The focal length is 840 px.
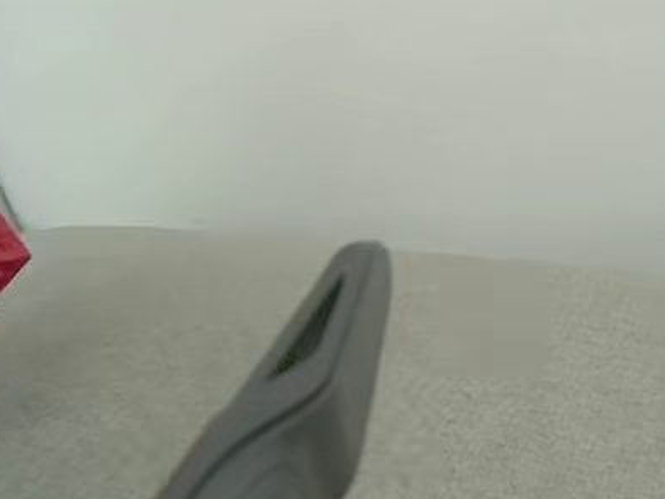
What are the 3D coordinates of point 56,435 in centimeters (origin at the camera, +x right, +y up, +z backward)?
(-12.6, -8.7, -43.6)

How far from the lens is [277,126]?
2.566ft

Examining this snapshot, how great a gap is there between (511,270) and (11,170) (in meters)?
0.76

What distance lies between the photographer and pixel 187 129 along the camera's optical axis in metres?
0.85

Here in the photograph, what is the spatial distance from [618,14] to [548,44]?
59mm

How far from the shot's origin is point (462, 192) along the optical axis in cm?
69.5

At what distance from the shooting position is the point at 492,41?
0.61m

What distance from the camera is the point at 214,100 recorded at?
81.4cm

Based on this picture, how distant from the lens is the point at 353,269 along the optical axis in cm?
10.3

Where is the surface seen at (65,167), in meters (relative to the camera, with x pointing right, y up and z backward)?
(-0.285, 0.092, -1.002)

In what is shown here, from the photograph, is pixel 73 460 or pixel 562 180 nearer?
pixel 73 460

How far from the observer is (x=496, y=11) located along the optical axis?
1.963ft

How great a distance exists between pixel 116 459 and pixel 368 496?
12.9 centimetres

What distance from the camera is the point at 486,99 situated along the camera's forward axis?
2.096 ft

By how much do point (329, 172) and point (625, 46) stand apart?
1.013ft

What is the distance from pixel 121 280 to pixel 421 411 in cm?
28.1

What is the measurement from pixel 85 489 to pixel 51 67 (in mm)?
633

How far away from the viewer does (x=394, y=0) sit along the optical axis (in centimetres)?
64.6

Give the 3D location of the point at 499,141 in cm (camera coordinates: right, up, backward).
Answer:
(13.1, 8.6, -64.9)
